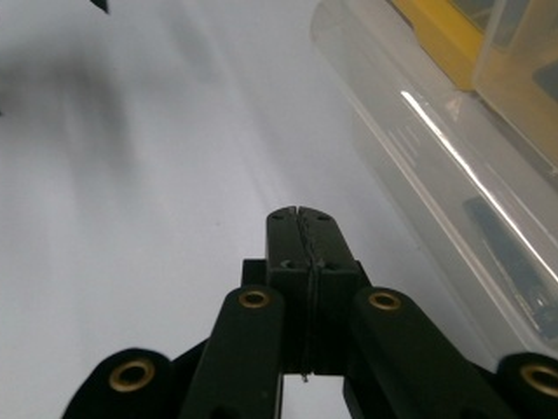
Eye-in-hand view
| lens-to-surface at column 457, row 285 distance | 0.177 meters. |
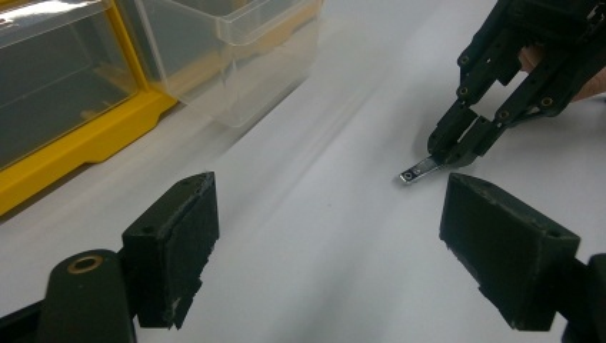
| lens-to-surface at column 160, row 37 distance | 0.201 meters. |
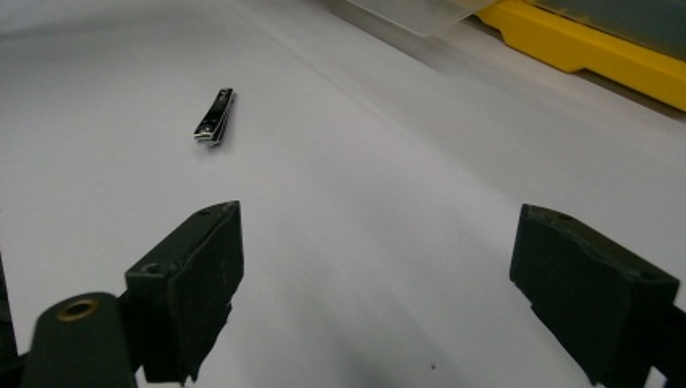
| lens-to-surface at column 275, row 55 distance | 0.268 meters. |
